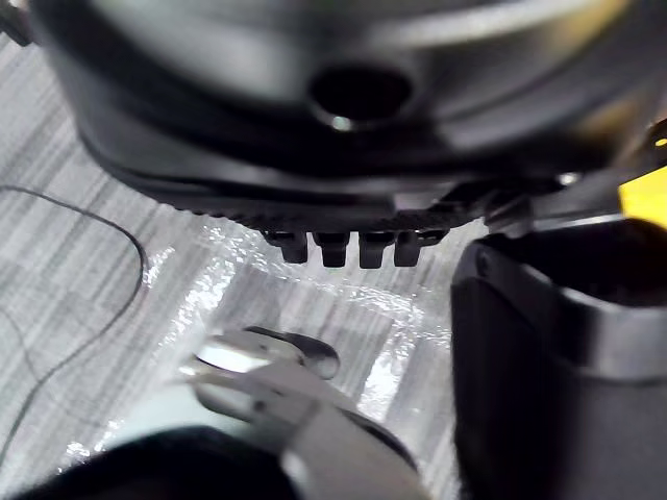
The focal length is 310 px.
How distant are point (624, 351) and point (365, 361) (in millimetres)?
557

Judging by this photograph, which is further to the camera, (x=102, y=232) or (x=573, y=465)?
(x=102, y=232)

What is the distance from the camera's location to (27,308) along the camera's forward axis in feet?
1.901

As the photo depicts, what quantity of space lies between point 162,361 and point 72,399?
167mm

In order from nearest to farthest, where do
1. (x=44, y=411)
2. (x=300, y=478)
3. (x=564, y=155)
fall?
(x=564, y=155)
(x=300, y=478)
(x=44, y=411)

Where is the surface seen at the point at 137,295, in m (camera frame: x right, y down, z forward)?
(-0.391, 0.051, 0.581)

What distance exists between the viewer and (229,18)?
40mm

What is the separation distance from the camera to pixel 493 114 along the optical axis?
4.4 cm

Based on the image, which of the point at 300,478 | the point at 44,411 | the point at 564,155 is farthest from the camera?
the point at 44,411

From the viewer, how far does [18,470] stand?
0.523m

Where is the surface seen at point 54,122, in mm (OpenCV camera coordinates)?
(-617, -307, 648)

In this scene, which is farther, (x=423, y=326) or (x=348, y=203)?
(x=423, y=326)

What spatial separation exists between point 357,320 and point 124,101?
1.819ft

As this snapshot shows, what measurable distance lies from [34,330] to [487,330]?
79.9cm

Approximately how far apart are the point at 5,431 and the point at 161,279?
0.376 meters

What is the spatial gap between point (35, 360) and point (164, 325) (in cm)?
24.1

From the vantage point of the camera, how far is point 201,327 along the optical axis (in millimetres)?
572

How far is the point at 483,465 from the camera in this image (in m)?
0.069

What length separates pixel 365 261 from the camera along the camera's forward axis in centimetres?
15.0

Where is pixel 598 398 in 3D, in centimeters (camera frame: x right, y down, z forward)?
(3.5, 1.8, 4.3)

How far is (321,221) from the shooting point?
7.7 centimetres

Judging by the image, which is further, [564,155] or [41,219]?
[41,219]

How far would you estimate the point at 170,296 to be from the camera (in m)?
0.581
